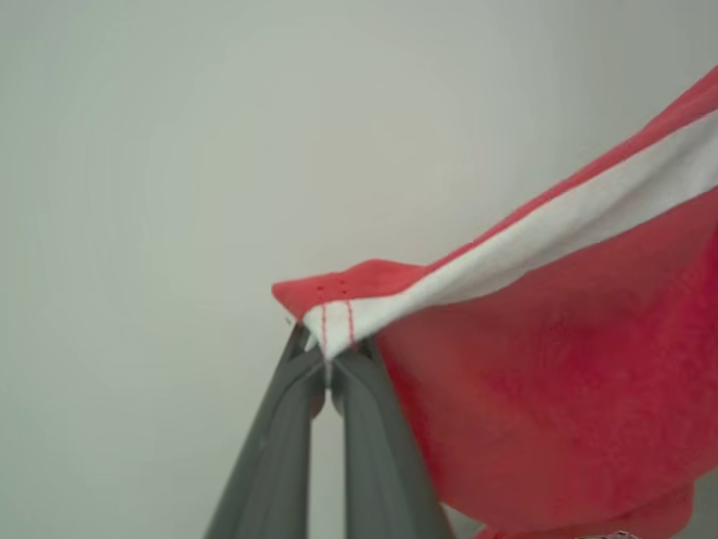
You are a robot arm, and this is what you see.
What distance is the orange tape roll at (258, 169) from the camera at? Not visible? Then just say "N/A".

N/A

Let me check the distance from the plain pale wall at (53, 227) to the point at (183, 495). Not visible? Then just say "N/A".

217 millimeters

